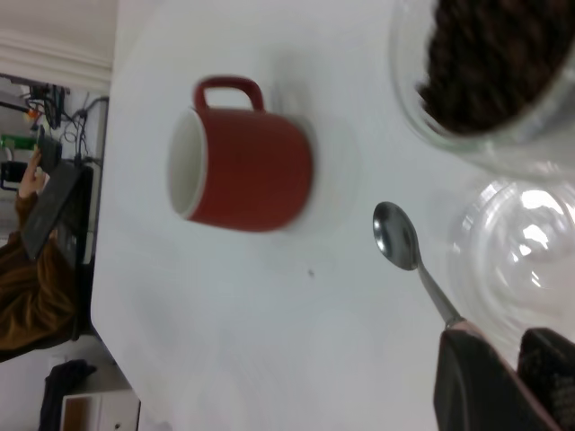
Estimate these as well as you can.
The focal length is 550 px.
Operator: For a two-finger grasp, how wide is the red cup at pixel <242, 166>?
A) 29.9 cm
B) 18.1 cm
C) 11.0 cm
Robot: C)
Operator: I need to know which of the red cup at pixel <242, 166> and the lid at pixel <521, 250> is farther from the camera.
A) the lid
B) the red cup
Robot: B)
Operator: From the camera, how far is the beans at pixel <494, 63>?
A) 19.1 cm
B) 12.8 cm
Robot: A)
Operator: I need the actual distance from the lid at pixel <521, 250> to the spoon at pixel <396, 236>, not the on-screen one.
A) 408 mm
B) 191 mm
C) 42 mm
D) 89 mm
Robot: D)
